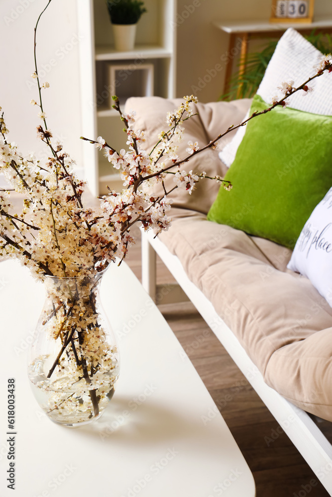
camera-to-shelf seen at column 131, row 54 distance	3.41 m
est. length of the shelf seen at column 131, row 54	0.35 m
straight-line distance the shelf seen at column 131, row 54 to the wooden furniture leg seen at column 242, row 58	0.52 m
